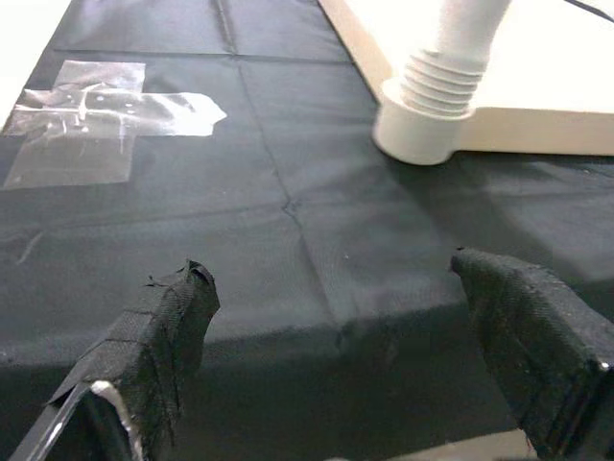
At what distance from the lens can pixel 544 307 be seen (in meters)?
0.071

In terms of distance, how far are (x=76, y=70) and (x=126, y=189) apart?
0.145m

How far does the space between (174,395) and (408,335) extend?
11.7cm

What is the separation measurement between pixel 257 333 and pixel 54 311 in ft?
0.253

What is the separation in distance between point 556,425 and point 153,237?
16.5cm

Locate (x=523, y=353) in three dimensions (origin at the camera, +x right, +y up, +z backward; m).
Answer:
(0.042, -0.024, -0.075)

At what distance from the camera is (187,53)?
329 millimetres

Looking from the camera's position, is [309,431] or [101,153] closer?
[309,431]

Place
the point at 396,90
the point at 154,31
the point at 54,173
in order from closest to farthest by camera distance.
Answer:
1. the point at 54,173
2. the point at 396,90
3. the point at 154,31

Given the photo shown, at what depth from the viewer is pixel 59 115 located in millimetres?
237

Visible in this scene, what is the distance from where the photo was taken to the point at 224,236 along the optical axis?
0.188 m

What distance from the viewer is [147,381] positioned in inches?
2.62

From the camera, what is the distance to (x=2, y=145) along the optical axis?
21.1 centimetres

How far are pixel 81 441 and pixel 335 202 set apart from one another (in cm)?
17.6

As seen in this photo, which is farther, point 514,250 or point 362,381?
point 514,250

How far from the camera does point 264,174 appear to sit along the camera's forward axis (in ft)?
0.749

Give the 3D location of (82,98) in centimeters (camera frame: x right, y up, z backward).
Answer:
(-14.9, 8.8, -25.4)

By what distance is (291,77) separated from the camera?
12.80 inches

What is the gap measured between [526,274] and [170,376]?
7.4 centimetres

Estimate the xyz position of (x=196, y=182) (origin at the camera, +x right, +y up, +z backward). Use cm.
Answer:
(-6.2, 2.7, -21.3)

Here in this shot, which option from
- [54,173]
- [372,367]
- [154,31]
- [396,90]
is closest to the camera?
[372,367]

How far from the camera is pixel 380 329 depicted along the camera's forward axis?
167 millimetres

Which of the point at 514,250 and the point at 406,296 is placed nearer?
the point at 406,296
